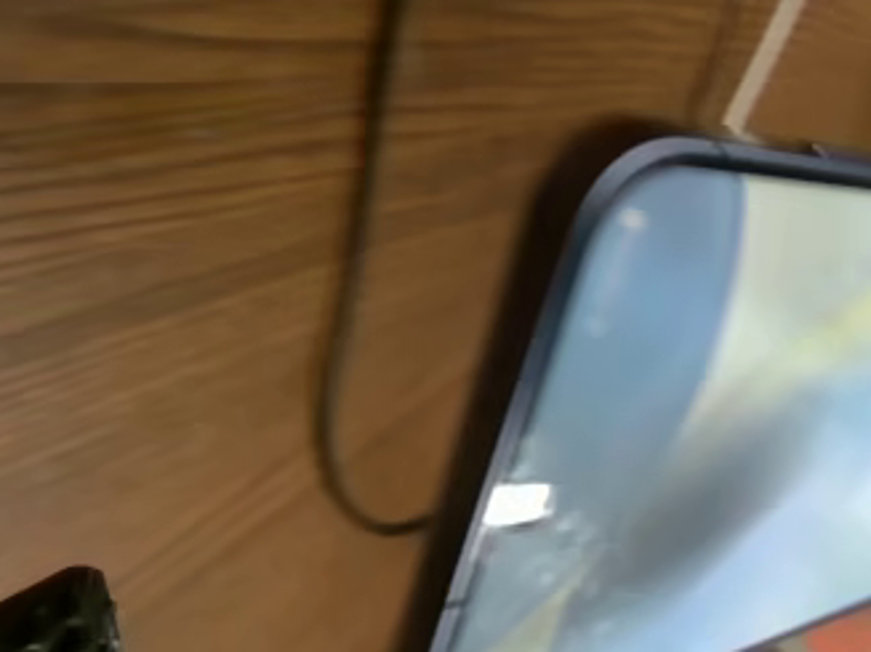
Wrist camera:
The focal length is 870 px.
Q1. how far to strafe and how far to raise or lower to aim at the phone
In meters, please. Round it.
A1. 0.02 meters right; 0.01 meters up

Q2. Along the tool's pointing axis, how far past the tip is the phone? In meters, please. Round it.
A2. 0.01 meters

